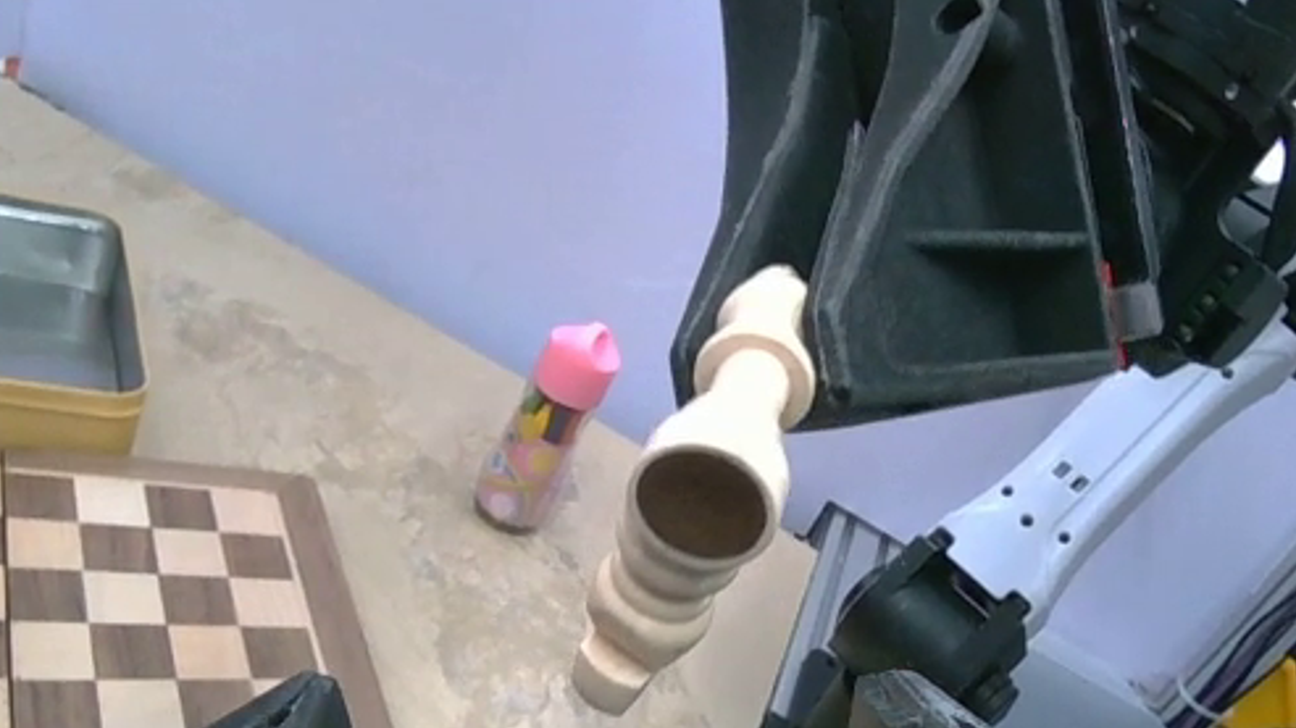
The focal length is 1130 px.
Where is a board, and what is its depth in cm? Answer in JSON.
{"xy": [61, 603], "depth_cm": 45.2}
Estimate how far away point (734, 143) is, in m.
0.200
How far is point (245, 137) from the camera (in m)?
0.870
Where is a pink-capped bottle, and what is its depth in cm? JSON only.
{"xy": [519, 482], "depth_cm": 65.2}
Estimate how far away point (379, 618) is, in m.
0.565
